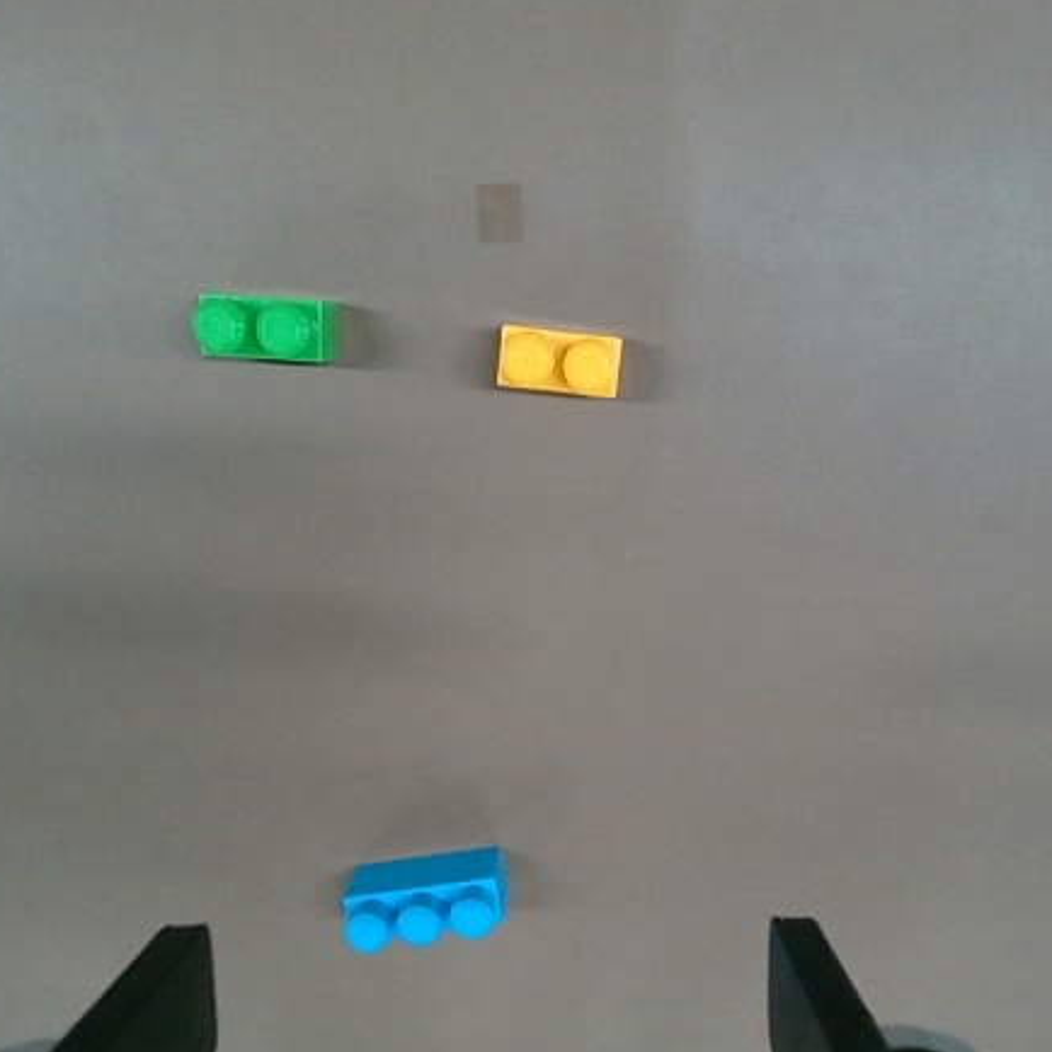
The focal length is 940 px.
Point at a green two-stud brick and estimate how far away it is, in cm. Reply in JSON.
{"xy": [233, 323], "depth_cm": 46.9}
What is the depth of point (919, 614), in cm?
55.8
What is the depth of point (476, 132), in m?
0.491
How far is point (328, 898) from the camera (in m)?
0.613
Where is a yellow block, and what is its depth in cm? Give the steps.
Pixel: (539, 359)
Endpoints: (501, 354), (619, 369)
Span in the image = sqrt((619 - 501)^2 + (369 - 354)^2) = 119 px
True span: about 6.0 cm
Depth = focal length * true span / span in the image = 940 * 6.0 / 119 = 47.4 cm
